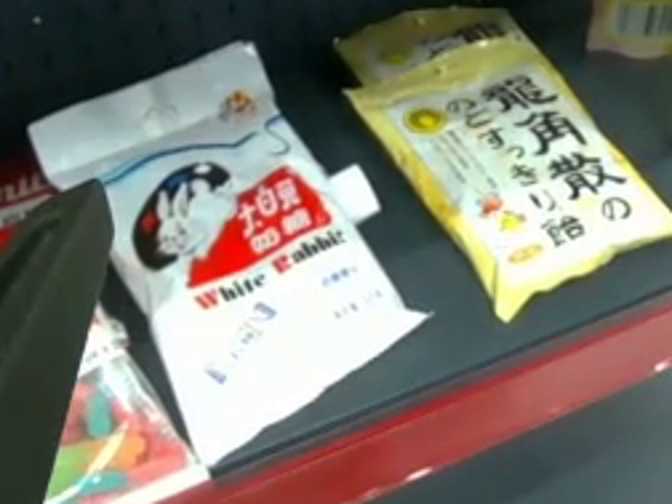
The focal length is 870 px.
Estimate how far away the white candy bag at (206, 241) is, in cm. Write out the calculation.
Real size ~ 12.4 cm
Opposite edges: (129, 290), (321, 169)
Size in pixels = sqrt((321 - 129)**2 + (290 - 169)**2) = 227 px
Depth = focal length * real size / size in pixels = 870 * 12.4 / 227 = 47.5 cm
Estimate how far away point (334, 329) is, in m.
0.450
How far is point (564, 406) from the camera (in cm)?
50.2
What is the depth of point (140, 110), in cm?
50.0
